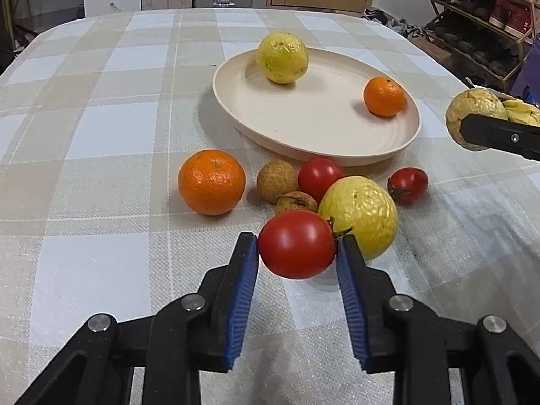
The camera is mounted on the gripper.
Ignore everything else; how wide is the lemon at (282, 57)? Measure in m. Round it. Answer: 0.06 m
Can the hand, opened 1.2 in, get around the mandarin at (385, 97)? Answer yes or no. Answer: no
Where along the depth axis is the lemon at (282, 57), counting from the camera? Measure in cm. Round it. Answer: 34 cm
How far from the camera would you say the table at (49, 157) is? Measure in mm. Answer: 229 mm
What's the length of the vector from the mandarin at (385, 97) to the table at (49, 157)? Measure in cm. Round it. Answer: 36 cm
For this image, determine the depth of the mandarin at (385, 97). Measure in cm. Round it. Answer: 34 cm
